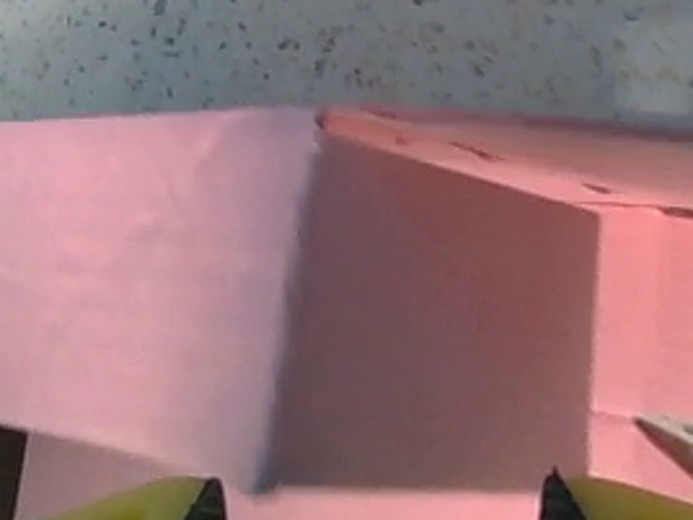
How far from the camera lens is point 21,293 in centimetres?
13.2

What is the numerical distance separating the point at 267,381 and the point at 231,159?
2.5 cm

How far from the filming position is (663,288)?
18.3 cm

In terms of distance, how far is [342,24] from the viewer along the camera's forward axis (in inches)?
8.69

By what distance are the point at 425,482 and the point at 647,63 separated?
0.322ft

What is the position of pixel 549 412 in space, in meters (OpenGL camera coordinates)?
(0.027, -0.020, -0.139)

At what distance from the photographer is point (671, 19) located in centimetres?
17.8

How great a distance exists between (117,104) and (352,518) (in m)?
0.121

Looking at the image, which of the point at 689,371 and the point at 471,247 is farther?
the point at 689,371

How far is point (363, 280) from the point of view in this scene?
0.367 feet

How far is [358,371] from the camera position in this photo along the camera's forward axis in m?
0.112

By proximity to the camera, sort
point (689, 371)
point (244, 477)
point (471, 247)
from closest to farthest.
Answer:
point (244, 477), point (471, 247), point (689, 371)

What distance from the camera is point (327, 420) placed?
0.109 m

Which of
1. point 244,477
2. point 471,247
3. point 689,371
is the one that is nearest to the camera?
point 244,477

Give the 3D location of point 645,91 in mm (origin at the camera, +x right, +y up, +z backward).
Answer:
(55, 31, -182)

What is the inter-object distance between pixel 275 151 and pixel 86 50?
0.181 metres

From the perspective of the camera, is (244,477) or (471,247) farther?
(471,247)

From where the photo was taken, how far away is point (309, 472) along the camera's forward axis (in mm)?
107

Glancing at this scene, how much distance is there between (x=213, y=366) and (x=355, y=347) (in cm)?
1.5

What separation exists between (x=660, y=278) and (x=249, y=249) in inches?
3.95

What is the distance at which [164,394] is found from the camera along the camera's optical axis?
11.4cm

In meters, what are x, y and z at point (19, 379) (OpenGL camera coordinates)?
(-0.042, -0.015, -0.132)
